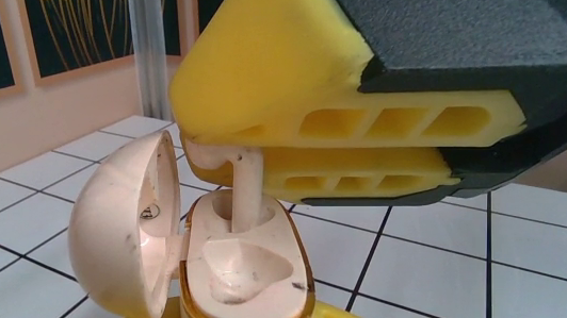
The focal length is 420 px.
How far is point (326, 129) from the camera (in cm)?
8.0
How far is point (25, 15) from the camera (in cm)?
58.0
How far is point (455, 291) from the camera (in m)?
0.355
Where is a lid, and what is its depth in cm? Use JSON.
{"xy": [125, 244], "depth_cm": 6.1}
